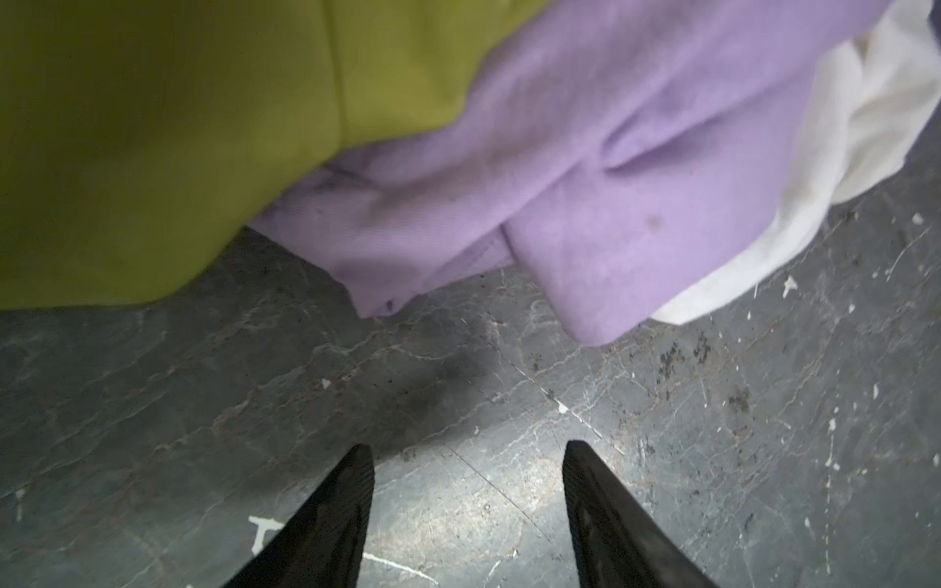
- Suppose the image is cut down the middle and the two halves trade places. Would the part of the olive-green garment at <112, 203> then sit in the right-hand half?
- yes
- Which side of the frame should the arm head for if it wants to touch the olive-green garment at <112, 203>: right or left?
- left
